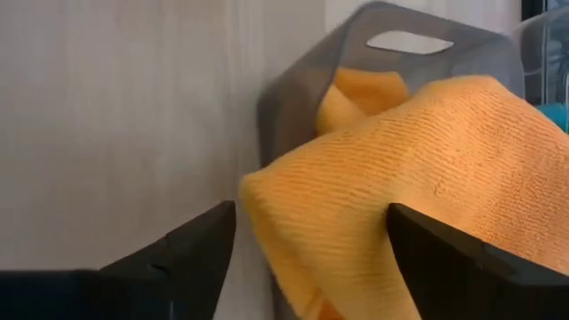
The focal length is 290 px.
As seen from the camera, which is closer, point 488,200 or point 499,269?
point 499,269

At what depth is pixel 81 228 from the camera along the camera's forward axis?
12.5 centimetres

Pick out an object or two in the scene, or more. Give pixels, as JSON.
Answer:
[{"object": "smoky grey tub", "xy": [293, 89]}]

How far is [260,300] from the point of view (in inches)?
6.74

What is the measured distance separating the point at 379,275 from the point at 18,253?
14.0 centimetres

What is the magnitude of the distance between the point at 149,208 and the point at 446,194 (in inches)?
5.28

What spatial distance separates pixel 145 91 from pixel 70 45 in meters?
0.03

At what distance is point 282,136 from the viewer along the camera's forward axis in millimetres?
152

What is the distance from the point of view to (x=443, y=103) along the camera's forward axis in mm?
120

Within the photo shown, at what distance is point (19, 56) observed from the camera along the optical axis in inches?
4.49

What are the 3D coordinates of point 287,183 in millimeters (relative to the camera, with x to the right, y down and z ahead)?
(0, 7, 95)

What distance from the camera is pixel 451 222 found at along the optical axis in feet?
0.40

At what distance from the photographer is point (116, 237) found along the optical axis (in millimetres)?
132

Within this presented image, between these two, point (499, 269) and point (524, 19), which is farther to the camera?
point (524, 19)

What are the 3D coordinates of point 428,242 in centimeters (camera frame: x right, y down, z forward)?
(3.9, 2.2, 7.9)

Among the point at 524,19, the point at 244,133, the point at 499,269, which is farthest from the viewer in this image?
the point at 524,19

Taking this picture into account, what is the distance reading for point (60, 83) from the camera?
12.1 centimetres

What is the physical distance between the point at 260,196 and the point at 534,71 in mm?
409
